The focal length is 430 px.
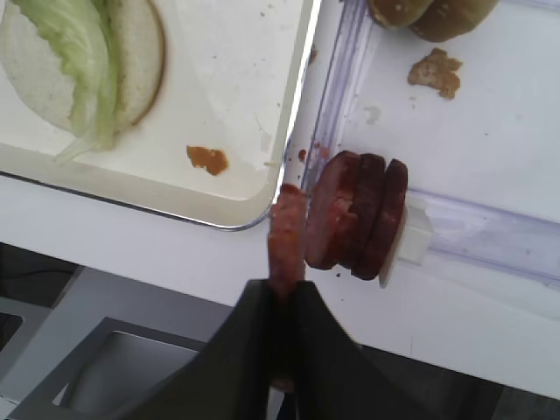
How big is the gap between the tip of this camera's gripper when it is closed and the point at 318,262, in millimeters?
84

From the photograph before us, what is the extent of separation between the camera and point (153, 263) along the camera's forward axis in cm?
27.5

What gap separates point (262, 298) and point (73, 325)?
474mm

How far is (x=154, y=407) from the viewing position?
0.06 metres

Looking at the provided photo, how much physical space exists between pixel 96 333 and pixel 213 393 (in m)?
0.46

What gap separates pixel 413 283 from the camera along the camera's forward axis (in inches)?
9.94

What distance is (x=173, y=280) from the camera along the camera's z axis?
0.906 ft

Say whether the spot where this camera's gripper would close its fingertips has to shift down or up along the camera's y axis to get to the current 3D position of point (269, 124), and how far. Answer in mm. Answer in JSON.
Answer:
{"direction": "up", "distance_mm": 73}

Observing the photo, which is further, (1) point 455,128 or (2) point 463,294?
(2) point 463,294

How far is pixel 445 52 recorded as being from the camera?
0.710 feet

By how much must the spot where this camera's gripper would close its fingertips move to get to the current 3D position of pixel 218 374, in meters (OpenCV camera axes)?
(-0.011, -0.003, -0.046)

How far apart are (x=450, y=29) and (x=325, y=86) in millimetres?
75

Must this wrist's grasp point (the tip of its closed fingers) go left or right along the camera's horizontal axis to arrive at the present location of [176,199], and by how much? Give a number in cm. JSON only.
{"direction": "left", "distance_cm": 6.1}

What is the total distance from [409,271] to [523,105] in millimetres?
107

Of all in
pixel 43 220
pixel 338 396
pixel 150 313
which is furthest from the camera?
pixel 150 313

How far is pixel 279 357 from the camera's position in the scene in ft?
0.33

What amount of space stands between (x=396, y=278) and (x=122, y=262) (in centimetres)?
17.3

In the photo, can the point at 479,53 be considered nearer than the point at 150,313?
Yes

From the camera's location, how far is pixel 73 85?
9.12 inches

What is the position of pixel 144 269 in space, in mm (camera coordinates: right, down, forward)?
(-89, 47, 277)

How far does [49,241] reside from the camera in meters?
0.28

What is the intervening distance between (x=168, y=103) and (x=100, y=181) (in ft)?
0.20

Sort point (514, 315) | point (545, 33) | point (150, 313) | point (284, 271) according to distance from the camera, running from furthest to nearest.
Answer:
point (150, 313) > point (514, 315) > point (545, 33) > point (284, 271)

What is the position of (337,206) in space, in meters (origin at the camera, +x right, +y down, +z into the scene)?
(0.024, 0.004, 0.186)

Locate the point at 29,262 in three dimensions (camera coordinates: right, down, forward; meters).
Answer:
(-0.638, 0.164, 1.087)

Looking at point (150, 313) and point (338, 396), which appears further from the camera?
point (150, 313)

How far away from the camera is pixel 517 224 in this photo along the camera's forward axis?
234 mm
